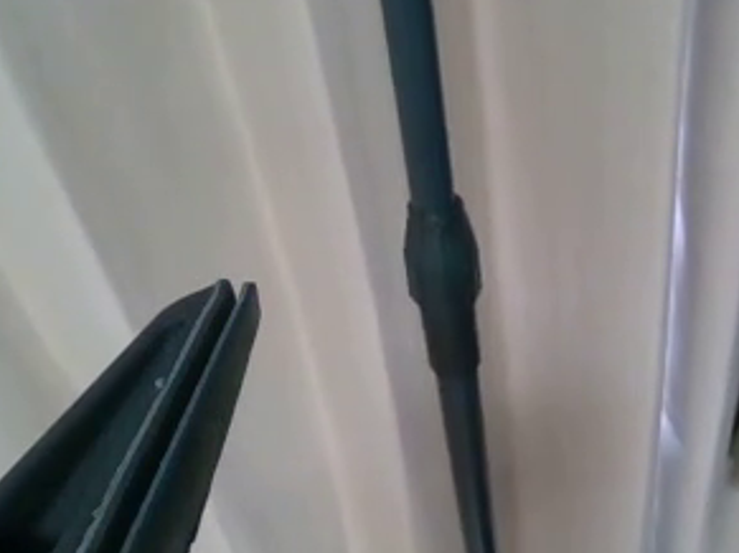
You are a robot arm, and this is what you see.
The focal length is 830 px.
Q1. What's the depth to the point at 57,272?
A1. 0.574m

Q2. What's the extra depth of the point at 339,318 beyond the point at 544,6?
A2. 0.134m

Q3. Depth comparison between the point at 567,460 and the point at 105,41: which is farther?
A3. the point at 567,460

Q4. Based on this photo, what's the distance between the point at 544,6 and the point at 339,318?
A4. 0.257m

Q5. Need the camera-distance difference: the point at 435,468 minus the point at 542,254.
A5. 0.122m

